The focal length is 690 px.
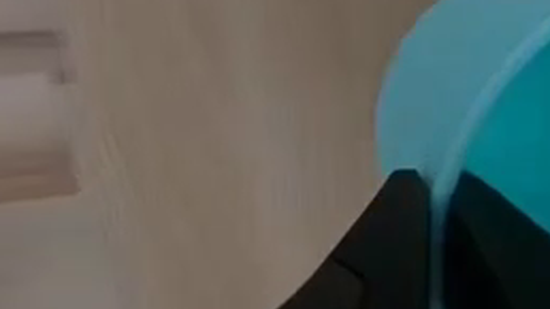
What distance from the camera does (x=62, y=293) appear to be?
0.280 meters

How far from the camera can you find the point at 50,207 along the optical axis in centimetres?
26.8

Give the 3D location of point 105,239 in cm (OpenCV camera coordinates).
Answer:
(-6.1, 3.1, 27.0)

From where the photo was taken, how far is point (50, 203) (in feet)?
0.878

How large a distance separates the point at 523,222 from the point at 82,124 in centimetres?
20.0

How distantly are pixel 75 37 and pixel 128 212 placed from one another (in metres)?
0.069

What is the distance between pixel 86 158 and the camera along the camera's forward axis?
260 millimetres

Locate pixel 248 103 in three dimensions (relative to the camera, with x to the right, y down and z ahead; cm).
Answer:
(-0.7, -1.5, 20.1)

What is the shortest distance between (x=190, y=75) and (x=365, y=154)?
0.055 m

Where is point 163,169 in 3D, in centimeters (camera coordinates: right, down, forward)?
(-3.2, 0.4, 21.1)

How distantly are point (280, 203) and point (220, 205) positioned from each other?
18 mm

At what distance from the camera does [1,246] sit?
0.906 ft

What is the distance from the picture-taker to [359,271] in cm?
7.2

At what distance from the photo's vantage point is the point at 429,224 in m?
0.088

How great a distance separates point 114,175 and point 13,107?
6.7 centimetres

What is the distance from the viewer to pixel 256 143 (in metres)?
0.205

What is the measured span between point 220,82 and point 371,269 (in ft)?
0.441

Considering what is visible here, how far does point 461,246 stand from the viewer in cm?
8.2
